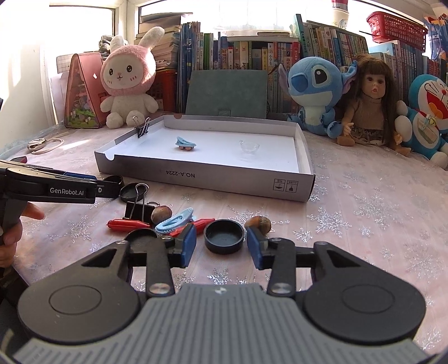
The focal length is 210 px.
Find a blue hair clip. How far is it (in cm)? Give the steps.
Pixel: (175, 221)
Opposite edges: (157, 232), (193, 212)
Size in the image = sqrt((193 - 157)**2 + (232 - 212)**2) = 41 px
Real size ~ 3.7 cm
Depth = focal length * real size / size in the image = 210 * 3.7 / 41 = 19.0 cm
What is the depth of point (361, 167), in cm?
30.4
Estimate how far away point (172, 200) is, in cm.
23.0
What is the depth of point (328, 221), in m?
0.195
